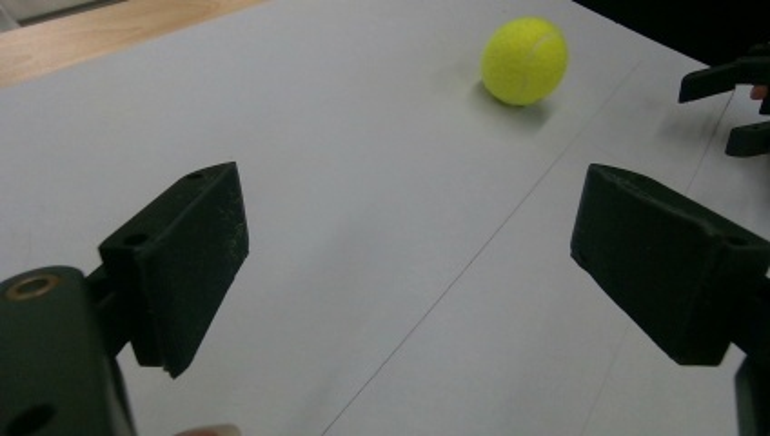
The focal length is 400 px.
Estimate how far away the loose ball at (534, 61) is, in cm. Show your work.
Physical size ≈ 6.5 cm
Edges: (480, 61), (567, 61)
Size in pixels = 567 - 480 = 87 px
Distance = focal length · physical size / size in pixels = 400 · 6.5 / 87 = 29.9 cm
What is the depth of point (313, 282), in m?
0.209
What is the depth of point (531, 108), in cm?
34.2
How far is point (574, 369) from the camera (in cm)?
20.6
